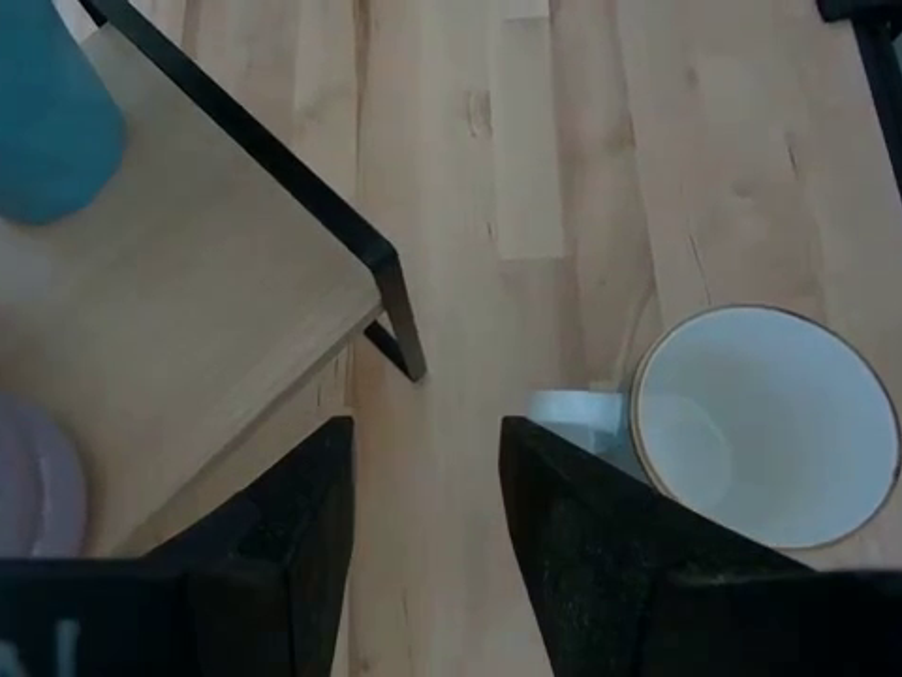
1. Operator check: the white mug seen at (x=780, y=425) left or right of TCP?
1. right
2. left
1.
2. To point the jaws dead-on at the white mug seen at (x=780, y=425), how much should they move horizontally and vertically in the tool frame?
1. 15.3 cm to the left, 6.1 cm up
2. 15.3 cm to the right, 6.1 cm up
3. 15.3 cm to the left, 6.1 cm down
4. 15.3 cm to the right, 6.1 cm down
4.
